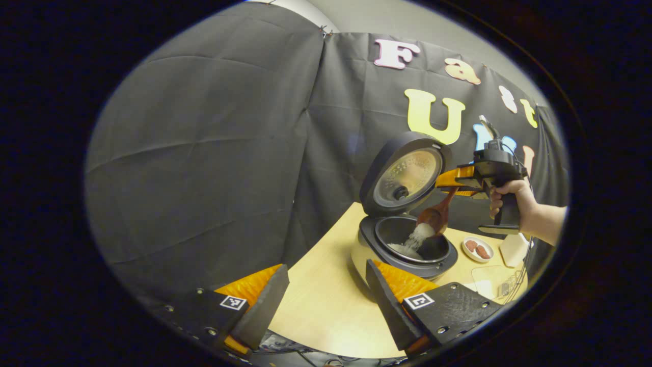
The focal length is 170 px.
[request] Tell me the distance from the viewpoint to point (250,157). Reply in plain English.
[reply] Estimated at 687 millimetres.
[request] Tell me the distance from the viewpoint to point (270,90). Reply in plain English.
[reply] Estimated at 645 millimetres.
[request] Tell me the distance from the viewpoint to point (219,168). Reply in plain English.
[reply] Estimated at 575 millimetres.
